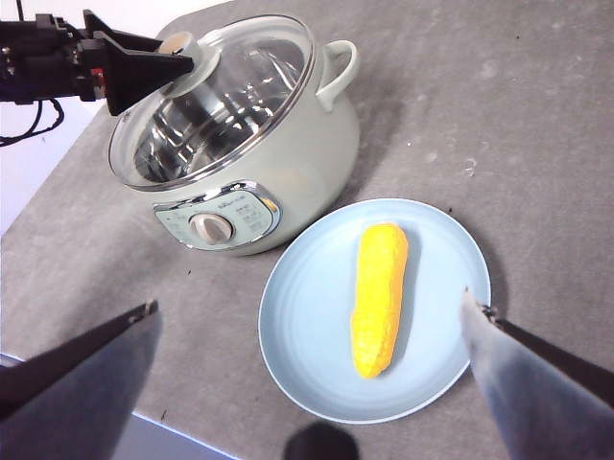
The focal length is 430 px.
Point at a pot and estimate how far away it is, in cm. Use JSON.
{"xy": [240, 152], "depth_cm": 36.2}
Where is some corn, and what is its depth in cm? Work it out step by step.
Location: (382, 251)
Edge pixels: (367, 378), (386, 224)
Size in the image = √((386 - 367)² + (378 - 224)²) = 155 px
Actual size ≈ 12.7 cm
Depth = focal length × actual size / size in the image = 430 × 12.7 / 155 = 35.2 cm
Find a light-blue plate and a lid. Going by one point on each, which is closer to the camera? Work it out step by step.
Light-blue plate: at (308, 299), depth ≈ 40.5 cm
Lid: at (174, 139), depth ≈ 51.3 cm
Depths: 40.5 < 51.3
Answer: light-blue plate
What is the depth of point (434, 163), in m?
0.443
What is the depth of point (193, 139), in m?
0.531
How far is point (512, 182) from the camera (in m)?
0.391
